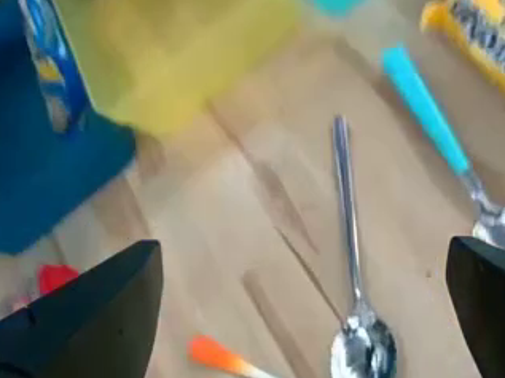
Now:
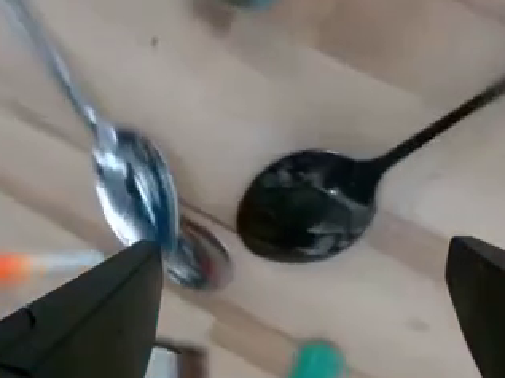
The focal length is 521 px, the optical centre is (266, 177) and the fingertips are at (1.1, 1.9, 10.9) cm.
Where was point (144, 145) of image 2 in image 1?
[389, 335]
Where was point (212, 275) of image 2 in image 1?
out of view
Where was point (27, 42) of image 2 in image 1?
[340, 226]
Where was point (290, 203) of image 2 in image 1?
out of view
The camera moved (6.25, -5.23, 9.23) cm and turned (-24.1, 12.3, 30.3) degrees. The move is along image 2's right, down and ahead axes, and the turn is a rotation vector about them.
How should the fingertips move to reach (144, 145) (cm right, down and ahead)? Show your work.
Match in image 1: (389, 335)
Lens distortion: small
Corrected for the turn = (389, 335) rotated by (24.1, -12.3, -30.3) degrees = (281, 68)
Shift in x = 281 - 144 = 137 px
Pixels from centre = 281 - 266 = 15 px
Depth = (focal length × move right - pixels from centre × move ahead) / shift = (521 × 6.25 - 15 × 9.23) / 137 = (3256.25 - 138.45) / 137 = 3117.8 / 137 = 22.8 cm
Right of the camera = (x - centre x) × depth / focal length = (144 - 266) × 22.8 / 521 = -5.3 cm
Down from the camera = (y - centre y) × depth / focal length = (145 - 177) × 22.8 / 521 = -1.4 cm
Offset = (right, down, depth) - fingertips = (-5.3, -1.4, 22.8) - (1.1, 1.9, 10.9) = (-6.4, -3.3, 11.9) cm
Between the fingers? no
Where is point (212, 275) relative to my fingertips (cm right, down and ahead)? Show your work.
Match in image 1: out of view, so can't triangulate
Depth ≈ 22.2 cm
Right of the camera = (x - centre x) × depth / focal length = (212 - 266) × 22.2 / 521 = -2.3 cm
Down from the camera = (y - centre y) × depth / focal length = (275 - 177) × 22.2 / 521 = 4.2 cm
Offset = (right, down, depth) - fingertips = (-2.3, 4.2, 22.2) - (1.1, 1.9, 10.9) = (-3.4, 2.3, 11.3) cm
Between the fingers? no
